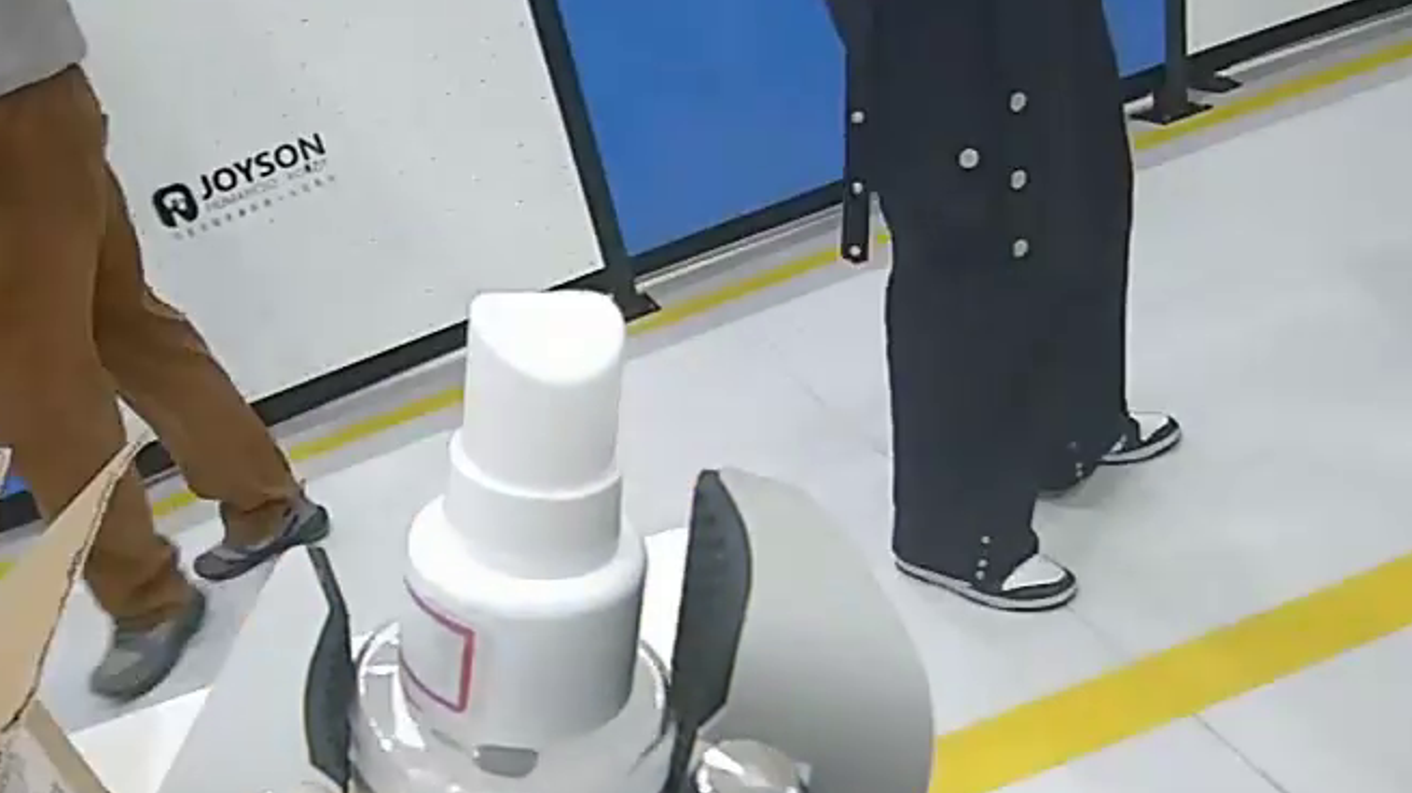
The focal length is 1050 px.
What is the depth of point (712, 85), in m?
2.514
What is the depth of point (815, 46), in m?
2.520
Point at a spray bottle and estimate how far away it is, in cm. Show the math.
Pixel: (511, 727)
Opposite edges: (354, 753), (667, 753)
Span in pixels = 667 - 354 = 313 px
Physical span ≈ 3.2 cm
Distance from the camera = focal length · physical span / span in pixels = 1050 · 3.2 / 313 = 10.7 cm
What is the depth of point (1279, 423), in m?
1.544
